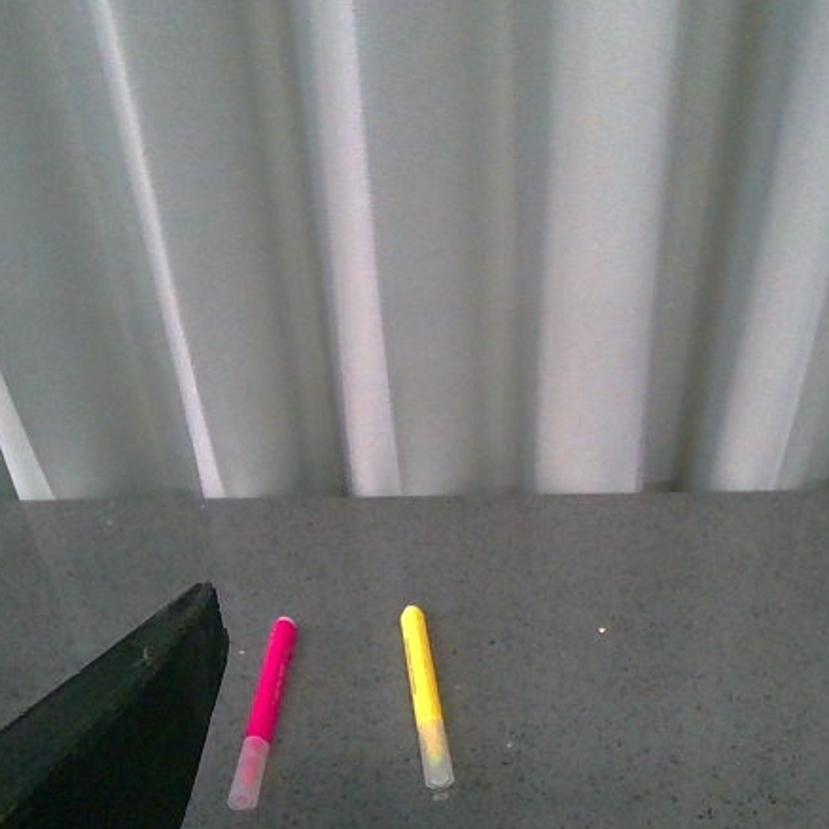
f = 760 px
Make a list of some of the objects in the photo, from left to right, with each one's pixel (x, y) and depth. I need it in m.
1. pink marker: [265, 705]; 0.445 m
2. yellow marker: [428, 716]; 0.436 m

